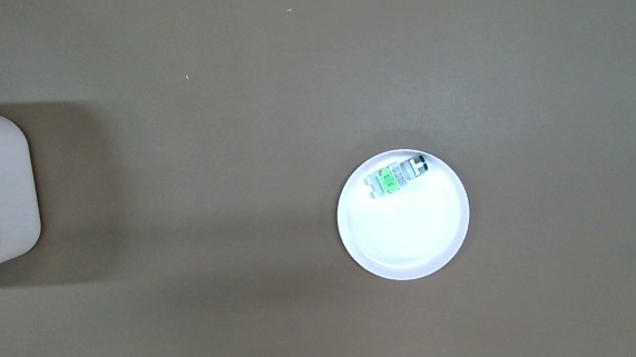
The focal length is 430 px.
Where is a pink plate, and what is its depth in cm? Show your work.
Pixel: (403, 215)
Edges: (356, 168), (449, 261)
Size in the image = sqrt((449 - 356)^2 + (261 - 168)^2) = 132 px
True size: about 18.6 cm
Distance from the camera = focal length * true size / size in the image = 430 * 18.6 / 132 = 60.6 cm
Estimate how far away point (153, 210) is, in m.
0.615
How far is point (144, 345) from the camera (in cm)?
64.2
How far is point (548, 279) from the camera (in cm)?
63.7
